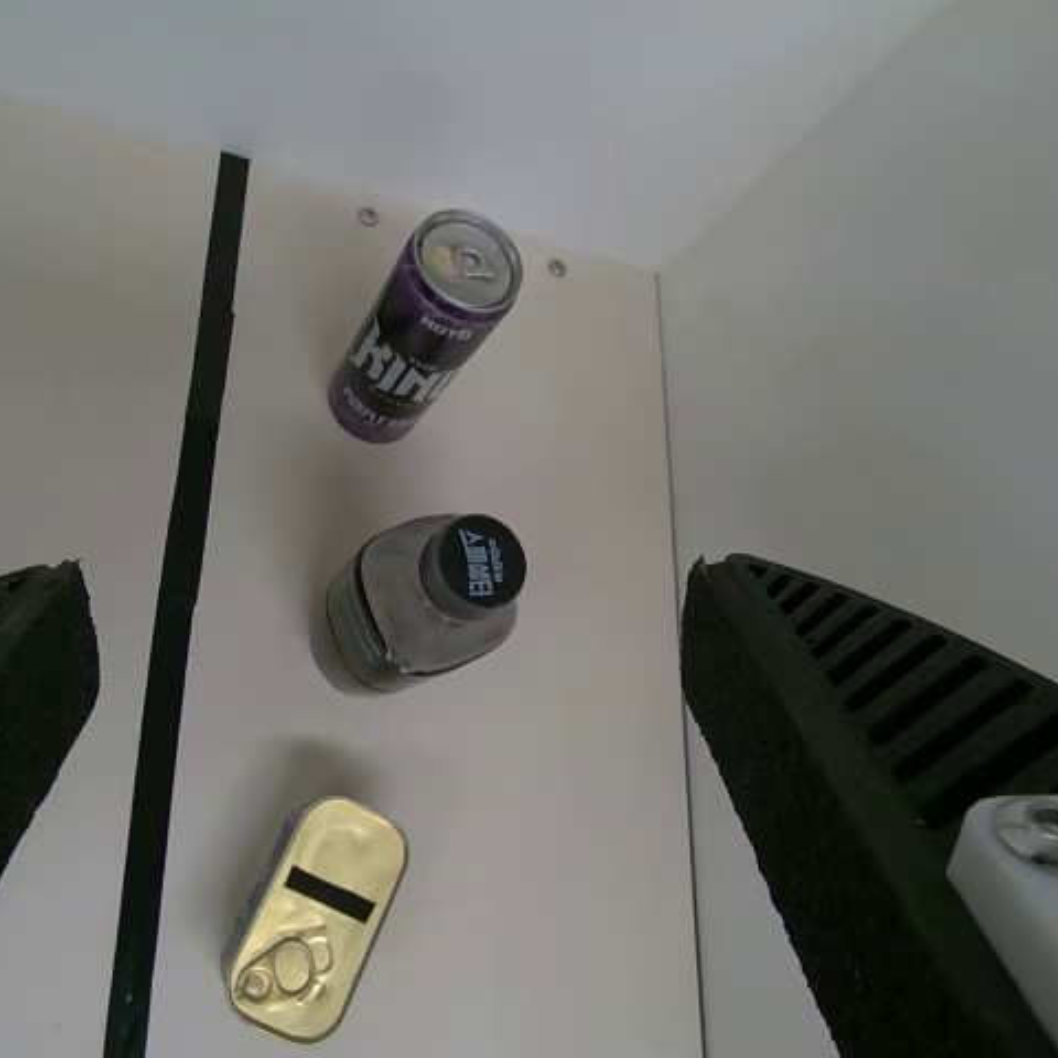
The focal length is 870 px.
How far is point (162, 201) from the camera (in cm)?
51.9
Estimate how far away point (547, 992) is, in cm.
46.1
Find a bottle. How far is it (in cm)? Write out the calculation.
Pixel: (422, 605)
Opposite edges: (391, 530), (445, 670)
Size in pixels = √((445 − 391)² + (670 − 530)²) = 150 px
Actual size ≈ 6.3 cm
Distance = focal length × actual size ÷ size in pixels = 870 × 6.3 ÷ 150 = 36.5 cm
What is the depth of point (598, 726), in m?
0.521
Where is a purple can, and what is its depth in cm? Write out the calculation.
Pixel: (457, 276)
Opposite edges: (376, 299), (468, 357)
Size in pixels = √((468 − 376)² + (357 − 299)²) = 109 px
Actual size ≈ 5.3 cm
Distance = focal length × actual size ÷ size in pixels = 870 × 5.3 ÷ 109 = 42.3 cm
